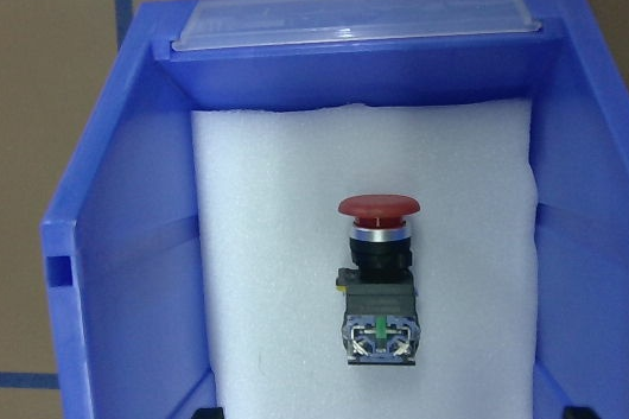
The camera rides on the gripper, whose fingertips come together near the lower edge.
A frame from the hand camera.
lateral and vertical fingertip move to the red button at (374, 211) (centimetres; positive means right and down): [-0.5, -5.2]
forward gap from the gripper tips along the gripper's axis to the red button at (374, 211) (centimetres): 8.9
